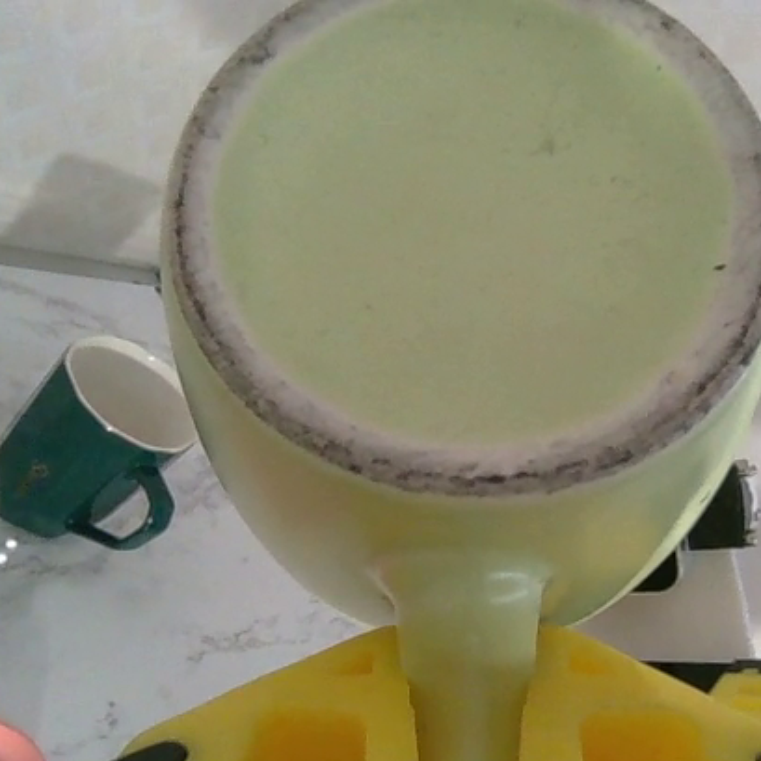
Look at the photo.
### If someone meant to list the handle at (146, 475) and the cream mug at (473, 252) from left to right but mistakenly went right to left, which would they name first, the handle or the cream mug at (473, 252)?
The cream mug

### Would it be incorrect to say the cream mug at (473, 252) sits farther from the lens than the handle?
Yes

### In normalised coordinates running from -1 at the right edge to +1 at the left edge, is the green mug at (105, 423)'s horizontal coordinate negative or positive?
Positive

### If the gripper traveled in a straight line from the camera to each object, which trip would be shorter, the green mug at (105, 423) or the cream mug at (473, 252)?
The cream mug

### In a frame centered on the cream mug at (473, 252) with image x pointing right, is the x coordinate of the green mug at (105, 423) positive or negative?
Negative

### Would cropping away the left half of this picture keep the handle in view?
No

